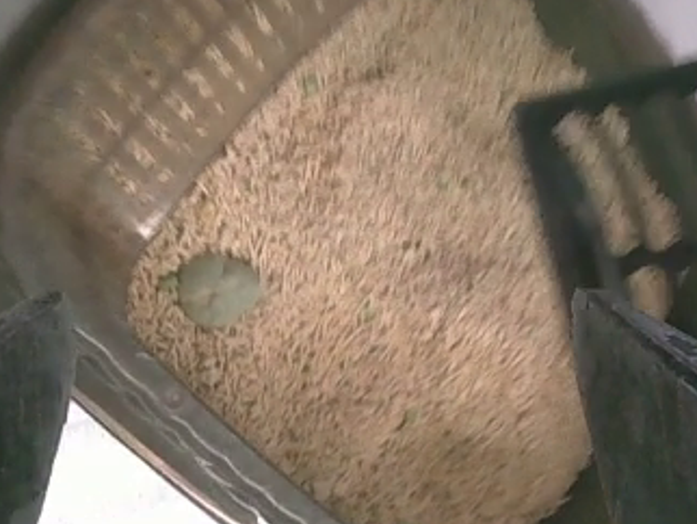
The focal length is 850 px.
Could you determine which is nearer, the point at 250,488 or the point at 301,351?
the point at 250,488

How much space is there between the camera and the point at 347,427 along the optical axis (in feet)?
1.296

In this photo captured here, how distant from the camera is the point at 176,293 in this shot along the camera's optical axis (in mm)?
334

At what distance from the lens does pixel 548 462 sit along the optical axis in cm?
43.9

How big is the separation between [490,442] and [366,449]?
6.7 cm

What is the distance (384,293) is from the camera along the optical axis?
388 mm

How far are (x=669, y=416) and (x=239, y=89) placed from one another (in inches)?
7.98

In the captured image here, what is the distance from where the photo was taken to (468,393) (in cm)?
41.4

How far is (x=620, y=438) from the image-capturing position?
0.127 m

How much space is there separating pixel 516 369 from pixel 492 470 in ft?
0.184

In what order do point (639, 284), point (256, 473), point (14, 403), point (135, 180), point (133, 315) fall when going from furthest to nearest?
point (133, 315) > point (256, 473) > point (135, 180) > point (639, 284) > point (14, 403)

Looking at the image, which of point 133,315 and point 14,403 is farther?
point 133,315

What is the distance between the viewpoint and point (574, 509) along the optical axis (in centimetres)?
44.4

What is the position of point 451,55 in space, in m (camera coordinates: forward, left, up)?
(0.374, -0.046, 0.093)

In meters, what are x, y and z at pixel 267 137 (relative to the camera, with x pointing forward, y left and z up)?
(0.340, 0.033, 0.051)

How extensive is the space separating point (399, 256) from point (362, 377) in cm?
6.0

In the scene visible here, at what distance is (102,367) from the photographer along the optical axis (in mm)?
269

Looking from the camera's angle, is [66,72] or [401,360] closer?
[66,72]

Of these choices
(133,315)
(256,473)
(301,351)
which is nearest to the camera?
(256,473)

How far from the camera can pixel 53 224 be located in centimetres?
25.3

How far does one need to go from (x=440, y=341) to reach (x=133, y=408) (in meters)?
0.166

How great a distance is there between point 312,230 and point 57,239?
0.128 m

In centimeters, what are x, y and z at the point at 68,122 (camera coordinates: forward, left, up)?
(25.2, 8.5, 4.2)
